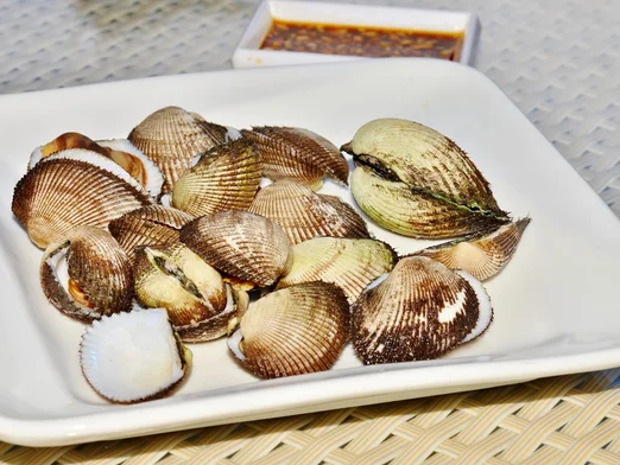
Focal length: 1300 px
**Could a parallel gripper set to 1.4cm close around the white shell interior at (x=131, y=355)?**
No

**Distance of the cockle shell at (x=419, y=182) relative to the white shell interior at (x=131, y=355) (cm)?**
Roughly 14.8cm

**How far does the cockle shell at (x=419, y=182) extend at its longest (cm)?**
Roughly 6.8cm

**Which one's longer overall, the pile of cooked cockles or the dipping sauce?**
The pile of cooked cockles

